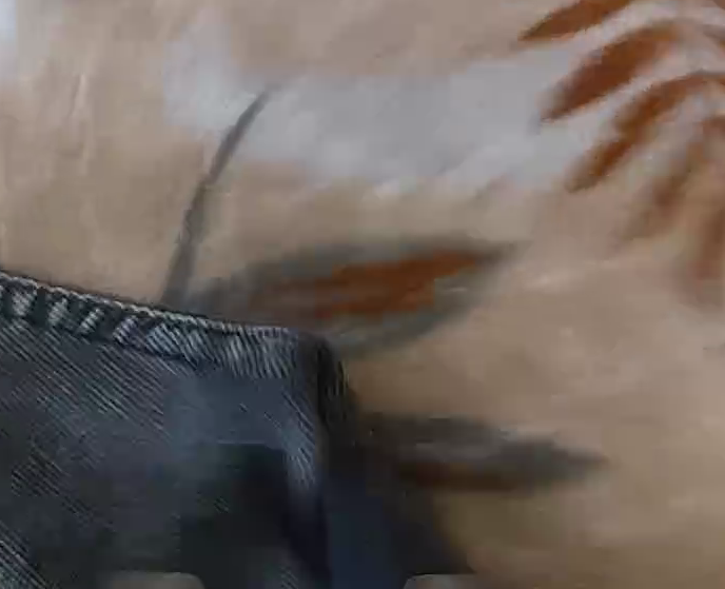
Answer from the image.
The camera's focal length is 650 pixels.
* **measured depth of the spot at [545, 76]:** 0.17 m
* **the spot at [378, 229] vs the spot at [581, 566] nearer:** the spot at [581, 566]
* **the spot at [55, 122] observed depth:** 0.17 m
* **the spot at [587, 440] z distance from camera:** 0.14 m
* **the spot at [669, 498] depth from viewpoint:** 0.13 m
* **the spot at [190, 117] depth (from camera):** 0.17 m
* **spatial distance the spot at [669, 498] to the spot at [545, 76]:** 0.11 m
